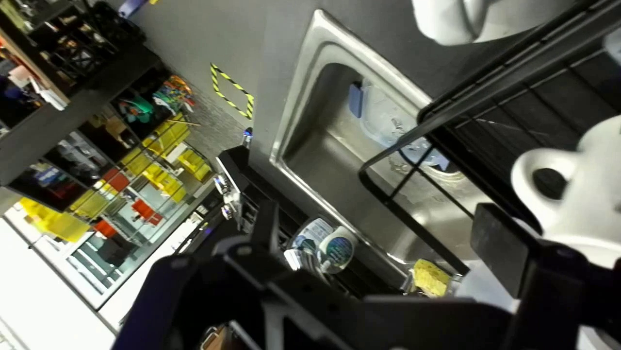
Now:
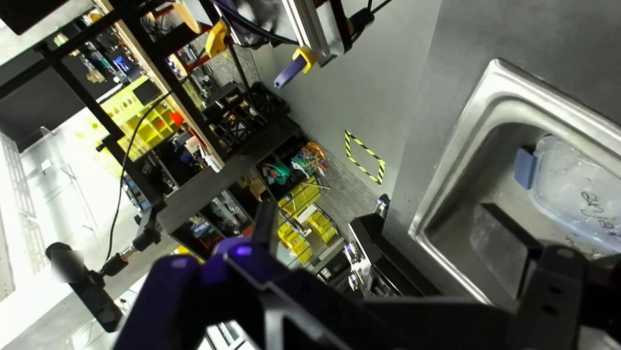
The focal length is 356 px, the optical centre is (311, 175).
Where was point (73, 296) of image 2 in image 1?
out of view
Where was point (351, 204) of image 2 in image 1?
[223, 140]
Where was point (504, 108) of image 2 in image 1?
[328, 51]
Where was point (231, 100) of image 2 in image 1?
[67, 22]
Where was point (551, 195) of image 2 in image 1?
[374, 122]
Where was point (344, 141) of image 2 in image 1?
[211, 75]
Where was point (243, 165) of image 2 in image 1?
[94, 101]
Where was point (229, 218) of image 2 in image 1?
[84, 163]
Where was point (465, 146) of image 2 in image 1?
[305, 82]
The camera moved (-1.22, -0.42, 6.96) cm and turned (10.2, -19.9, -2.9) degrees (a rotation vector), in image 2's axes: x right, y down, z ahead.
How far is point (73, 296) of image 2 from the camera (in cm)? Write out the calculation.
Match in image 1: out of view, so can't triangulate
Estimated depth ≈ 382.1 cm
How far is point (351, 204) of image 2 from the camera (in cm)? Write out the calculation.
Match in image 1: (223, 140)
Lens distortion: small
With the camera's turn undone = (223, 140) rotated by (-10.2, 19.9, 2.9) degrees = (349, 203)
Shift in x = 349 - 351 = -2 px, too small to triangulate
Estimated depth ≈ 441.5 cm
